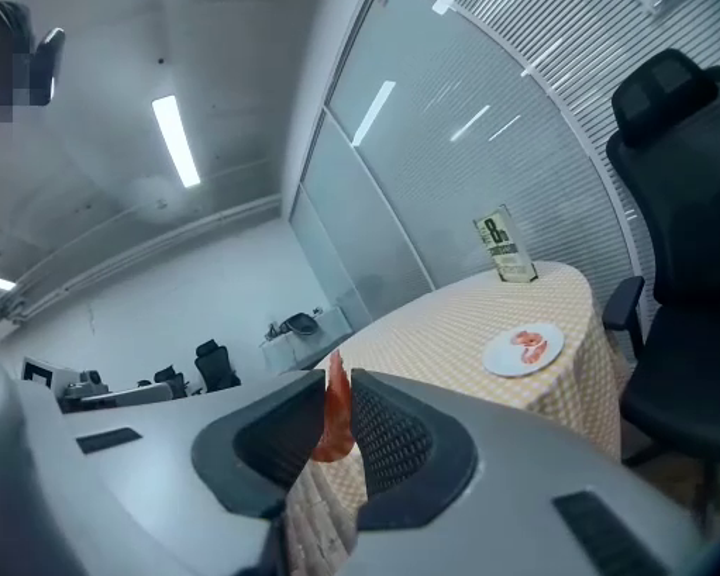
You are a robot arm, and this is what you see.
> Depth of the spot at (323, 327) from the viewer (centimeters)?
Approximately 286.6 centimeters.
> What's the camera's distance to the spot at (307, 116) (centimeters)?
Approximately 155.7 centimeters.
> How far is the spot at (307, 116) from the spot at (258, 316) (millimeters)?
Approximately 2626 millimeters.
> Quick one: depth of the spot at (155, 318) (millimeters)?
Approximately 2269 millimeters.
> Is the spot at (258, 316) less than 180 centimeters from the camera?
Nope.
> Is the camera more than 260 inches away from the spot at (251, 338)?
Nope.
